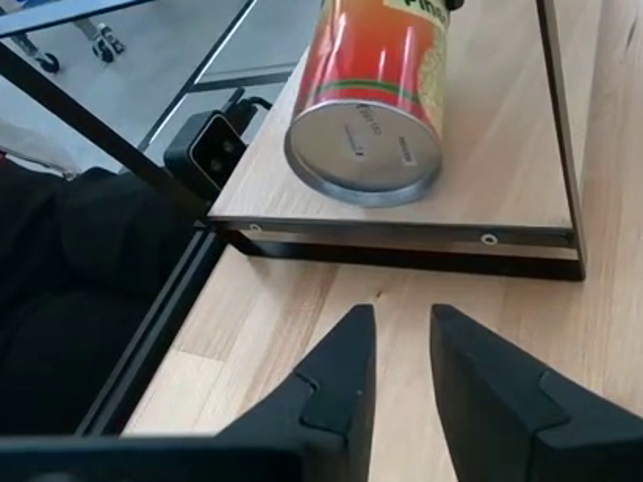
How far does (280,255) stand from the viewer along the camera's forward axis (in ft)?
1.034

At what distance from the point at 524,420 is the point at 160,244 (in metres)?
0.470

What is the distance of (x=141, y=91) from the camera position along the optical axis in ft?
8.616

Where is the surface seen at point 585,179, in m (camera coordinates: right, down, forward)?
(0.140, -0.033, 0.258)

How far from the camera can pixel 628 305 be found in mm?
209

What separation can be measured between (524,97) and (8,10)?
3504 mm

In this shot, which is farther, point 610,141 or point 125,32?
point 125,32

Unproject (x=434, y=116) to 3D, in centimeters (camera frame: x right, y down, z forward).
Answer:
(4.9, -5.4, 21.9)

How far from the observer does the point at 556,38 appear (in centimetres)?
12.3

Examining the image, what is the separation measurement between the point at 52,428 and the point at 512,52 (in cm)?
50.9

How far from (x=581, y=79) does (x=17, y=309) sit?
54.8cm

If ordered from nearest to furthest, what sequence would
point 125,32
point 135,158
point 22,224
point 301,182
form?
point 135,158 < point 301,182 < point 22,224 < point 125,32

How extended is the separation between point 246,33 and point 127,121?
71.8 centimetres

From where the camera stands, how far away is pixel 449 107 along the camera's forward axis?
10.56 inches

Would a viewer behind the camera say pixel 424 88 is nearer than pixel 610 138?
Yes

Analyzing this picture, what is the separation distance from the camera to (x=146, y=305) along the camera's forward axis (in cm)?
50.5

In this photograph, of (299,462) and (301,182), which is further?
(301,182)

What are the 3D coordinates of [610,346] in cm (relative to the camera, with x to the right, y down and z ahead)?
(12.1, 4.4, 20.2)

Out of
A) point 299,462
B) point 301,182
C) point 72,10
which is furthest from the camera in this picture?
point 301,182

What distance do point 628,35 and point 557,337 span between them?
0.220 meters

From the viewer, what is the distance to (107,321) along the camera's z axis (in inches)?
19.76

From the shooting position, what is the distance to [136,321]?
494mm

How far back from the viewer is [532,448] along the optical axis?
0.059 metres
